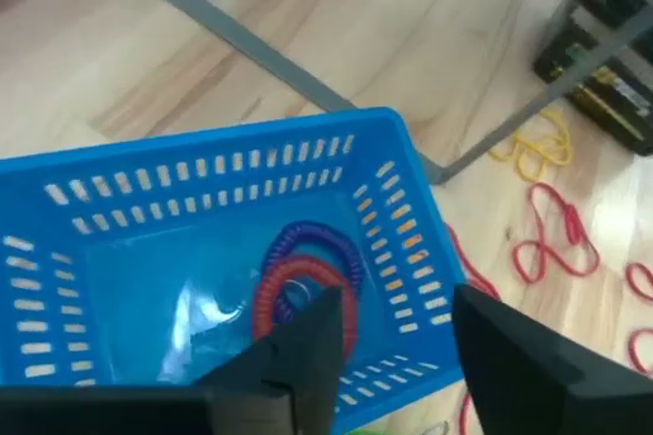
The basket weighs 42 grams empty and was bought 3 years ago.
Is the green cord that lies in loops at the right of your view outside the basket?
It's outside, but it's red, not green.

gripper cam: up or down to line up with the blue basket at (33, 216)? Reply in plain English.
Looks like up.

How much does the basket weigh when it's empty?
42 grams

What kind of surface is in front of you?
It is a light surface with a wood-grain look.

Left or right: which way must the jaws travel to line up with the blue basket at (33, 216)? Reply in plain English.
I'm going with left.

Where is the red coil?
The red coil is inside the basket, next to a dark blue or purple coil.

